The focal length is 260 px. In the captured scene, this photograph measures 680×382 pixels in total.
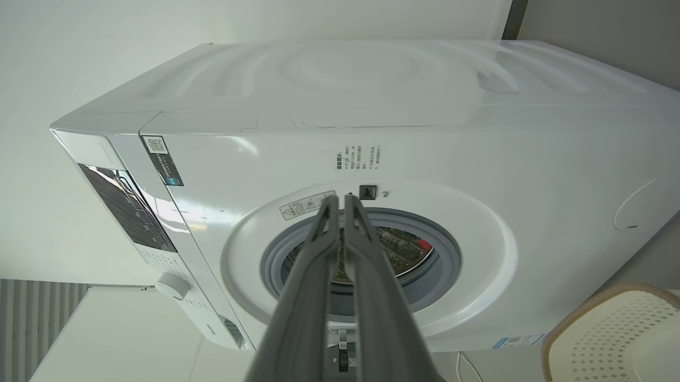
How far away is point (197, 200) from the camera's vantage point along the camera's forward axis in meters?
0.329

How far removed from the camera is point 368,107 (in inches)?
12.12

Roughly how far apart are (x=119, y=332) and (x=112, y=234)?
1.579ft

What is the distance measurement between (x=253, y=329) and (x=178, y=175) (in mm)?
414

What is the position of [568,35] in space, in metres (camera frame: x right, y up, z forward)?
(0.516, 0.344, 0.568)

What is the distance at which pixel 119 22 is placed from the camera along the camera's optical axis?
66.3 cm

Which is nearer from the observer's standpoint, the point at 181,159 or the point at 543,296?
the point at 181,159

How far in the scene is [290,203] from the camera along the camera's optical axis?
0.358 metres

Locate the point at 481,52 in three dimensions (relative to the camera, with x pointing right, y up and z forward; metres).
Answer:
(0.313, 0.298, 0.570)

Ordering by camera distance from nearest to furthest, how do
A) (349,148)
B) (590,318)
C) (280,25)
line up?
1. (349,148)
2. (590,318)
3. (280,25)

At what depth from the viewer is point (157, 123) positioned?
0.937 ft

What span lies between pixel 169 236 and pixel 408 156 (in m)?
0.353

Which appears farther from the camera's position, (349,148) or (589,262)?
(589,262)

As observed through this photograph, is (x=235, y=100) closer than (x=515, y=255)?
Yes

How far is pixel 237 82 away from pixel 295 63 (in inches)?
5.25

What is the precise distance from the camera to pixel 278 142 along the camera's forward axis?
277 mm

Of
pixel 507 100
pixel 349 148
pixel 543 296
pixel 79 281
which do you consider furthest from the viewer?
pixel 79 281

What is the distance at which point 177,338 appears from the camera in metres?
1.157

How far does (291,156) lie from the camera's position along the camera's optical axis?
0.287 m

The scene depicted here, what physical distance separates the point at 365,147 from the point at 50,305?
1901 mm

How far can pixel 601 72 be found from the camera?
1.444 feet

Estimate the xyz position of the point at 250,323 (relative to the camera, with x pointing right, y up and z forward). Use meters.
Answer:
(-0.184, -0.283, 0.547)

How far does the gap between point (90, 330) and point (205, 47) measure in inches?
56.92
